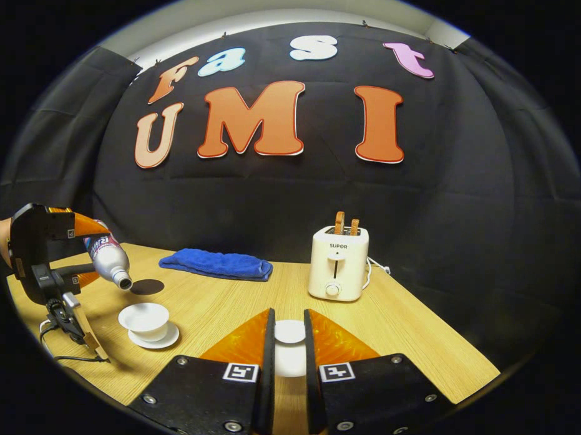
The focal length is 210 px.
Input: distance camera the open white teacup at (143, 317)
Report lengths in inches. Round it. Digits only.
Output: 8
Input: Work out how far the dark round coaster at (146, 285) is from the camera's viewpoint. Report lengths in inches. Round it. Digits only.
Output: 16
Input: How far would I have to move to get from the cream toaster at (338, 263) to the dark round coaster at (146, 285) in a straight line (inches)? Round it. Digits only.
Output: 19
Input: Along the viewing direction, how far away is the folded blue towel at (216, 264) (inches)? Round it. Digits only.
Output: 22
